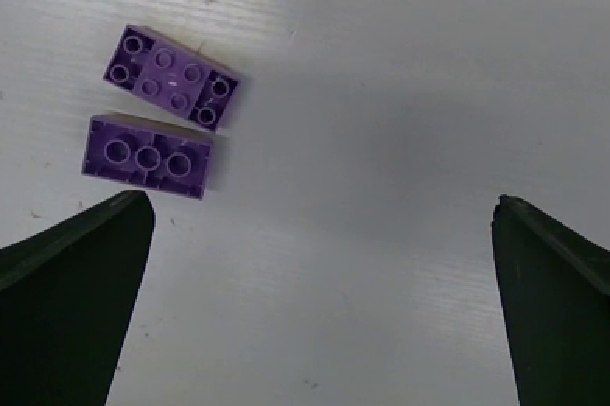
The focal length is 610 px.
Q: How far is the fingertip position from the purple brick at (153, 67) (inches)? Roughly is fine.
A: 7 inches
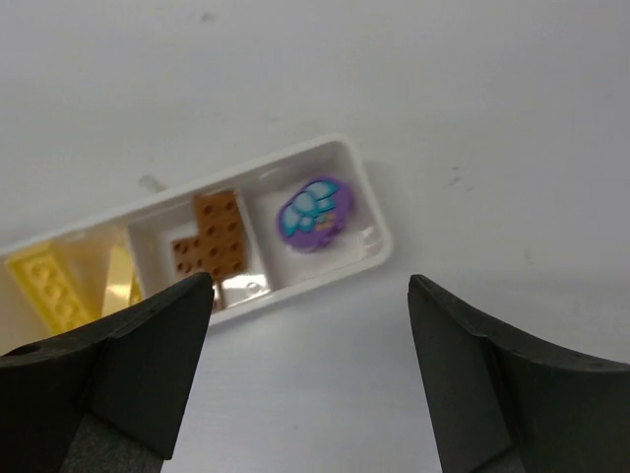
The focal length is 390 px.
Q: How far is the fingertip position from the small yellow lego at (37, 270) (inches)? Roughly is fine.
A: 9 inches
